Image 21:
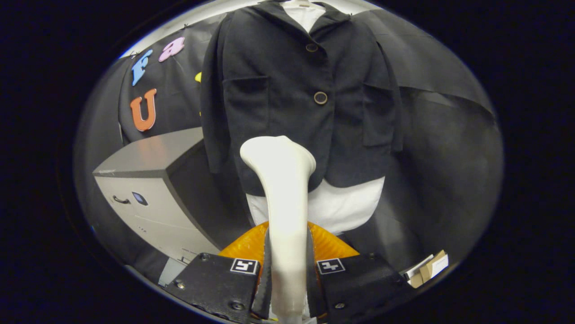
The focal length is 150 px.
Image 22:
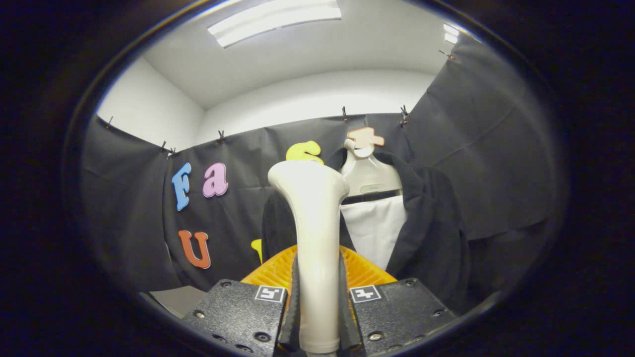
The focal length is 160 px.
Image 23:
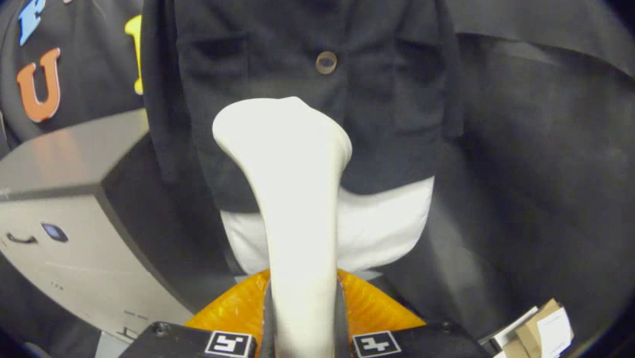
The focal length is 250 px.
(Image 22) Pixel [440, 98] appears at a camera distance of 43.5 centimeters.
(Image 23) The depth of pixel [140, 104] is 58.8 centimeters.
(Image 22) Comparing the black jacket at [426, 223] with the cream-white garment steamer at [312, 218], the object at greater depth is the black jacket.
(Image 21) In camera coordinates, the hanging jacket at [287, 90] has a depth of 20.8 centimeters.
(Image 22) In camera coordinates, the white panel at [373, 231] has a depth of 25.8 centimeters.
